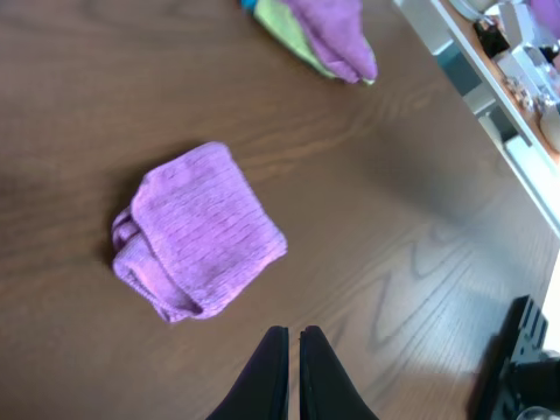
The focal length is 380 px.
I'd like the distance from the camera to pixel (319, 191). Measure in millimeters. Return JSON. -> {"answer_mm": 480}
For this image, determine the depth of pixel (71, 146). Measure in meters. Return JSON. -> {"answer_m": 0.330}
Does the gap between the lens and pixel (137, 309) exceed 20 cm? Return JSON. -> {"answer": true}
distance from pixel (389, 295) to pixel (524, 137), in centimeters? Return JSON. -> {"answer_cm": 93.2}
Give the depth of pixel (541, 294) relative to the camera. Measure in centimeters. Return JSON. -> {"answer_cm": 71.6}
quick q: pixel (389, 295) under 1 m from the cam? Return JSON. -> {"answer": true}
